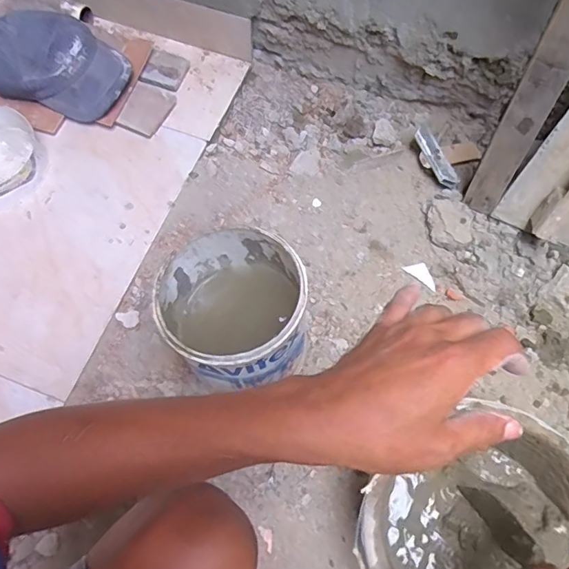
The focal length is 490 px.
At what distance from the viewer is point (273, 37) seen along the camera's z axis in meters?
0.857

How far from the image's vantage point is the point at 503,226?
2.608 ft

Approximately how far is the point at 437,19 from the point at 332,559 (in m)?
0.767

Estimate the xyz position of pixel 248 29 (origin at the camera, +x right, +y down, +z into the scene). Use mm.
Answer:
(-64, -454, 851)

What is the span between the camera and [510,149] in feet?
2.245

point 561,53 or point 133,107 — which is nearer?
point 561,53

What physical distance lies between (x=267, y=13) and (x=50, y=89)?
0.384 m

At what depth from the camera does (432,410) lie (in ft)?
0.846

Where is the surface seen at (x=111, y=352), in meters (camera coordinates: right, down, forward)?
(-0.261, 0.102, 0.739)

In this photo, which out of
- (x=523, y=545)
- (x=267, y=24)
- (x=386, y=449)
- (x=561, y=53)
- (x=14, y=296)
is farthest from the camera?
(x=267, y=24)

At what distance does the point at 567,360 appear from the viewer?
71.7cm

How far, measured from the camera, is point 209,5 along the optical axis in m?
0.805

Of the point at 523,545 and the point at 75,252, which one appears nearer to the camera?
the point at 523,545

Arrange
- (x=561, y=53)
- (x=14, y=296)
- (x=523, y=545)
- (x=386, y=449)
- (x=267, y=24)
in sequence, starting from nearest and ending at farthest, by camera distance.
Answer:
(x=386, y=449)
(x=523, y=545)
(x=561, y=53)
(x=14, y=296)
(x=267, y=24)

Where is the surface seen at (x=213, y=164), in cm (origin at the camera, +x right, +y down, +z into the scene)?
(-12.4, -21.0, 84.3)

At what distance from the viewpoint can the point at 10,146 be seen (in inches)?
32.40

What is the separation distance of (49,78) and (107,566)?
2.458ft

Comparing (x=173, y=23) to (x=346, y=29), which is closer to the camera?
(x=346, y=29)

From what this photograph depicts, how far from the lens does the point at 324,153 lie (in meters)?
0.872

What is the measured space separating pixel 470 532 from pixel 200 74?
0.832 metres

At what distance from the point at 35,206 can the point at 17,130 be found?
0.482 ft

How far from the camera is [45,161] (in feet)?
2.587

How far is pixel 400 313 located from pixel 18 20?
2.695 ft
